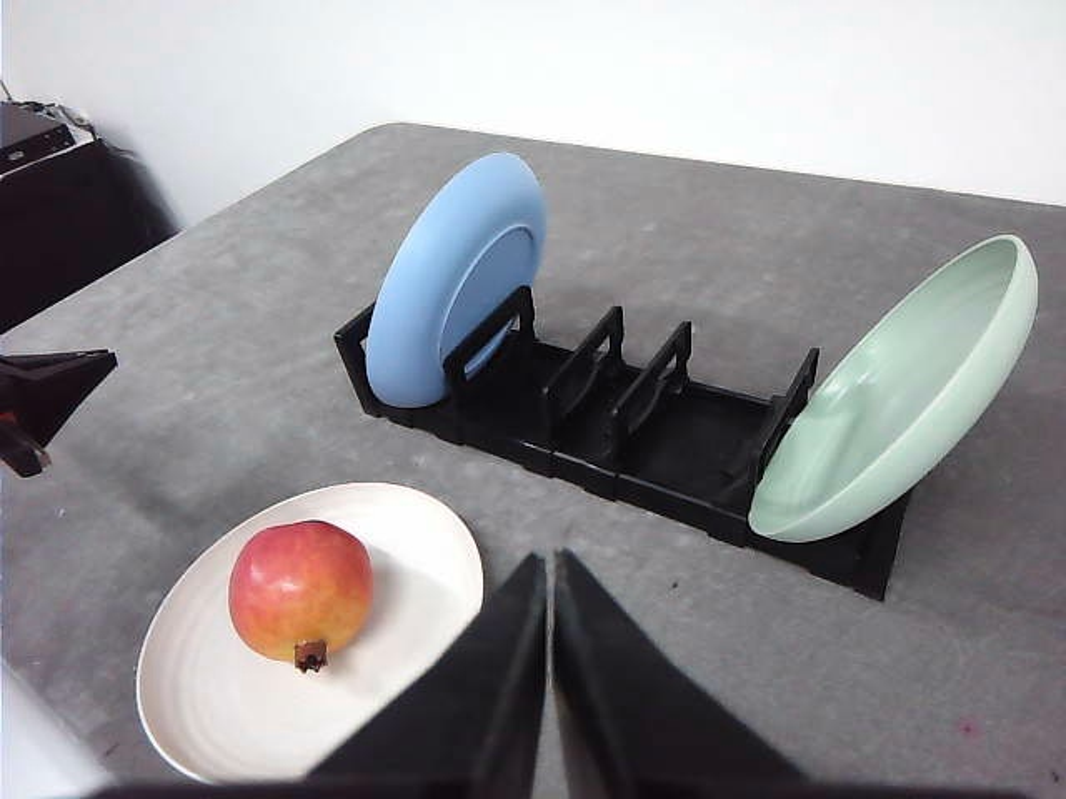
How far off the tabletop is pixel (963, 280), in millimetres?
It's 132 mm up.

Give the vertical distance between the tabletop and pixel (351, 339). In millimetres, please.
It's 68 mm up.

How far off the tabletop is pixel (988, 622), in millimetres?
Its height is 0 mm.

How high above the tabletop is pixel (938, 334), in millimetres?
It's 103 mm up.

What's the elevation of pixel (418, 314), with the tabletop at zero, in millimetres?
Its height is 131 mm.

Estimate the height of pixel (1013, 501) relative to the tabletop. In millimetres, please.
It's 0 mm up.

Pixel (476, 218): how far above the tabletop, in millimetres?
It's 169 mm up.

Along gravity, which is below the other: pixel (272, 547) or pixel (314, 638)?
Pixel (314, 638) is lower.

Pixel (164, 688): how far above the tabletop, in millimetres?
Its height is 17 mm.

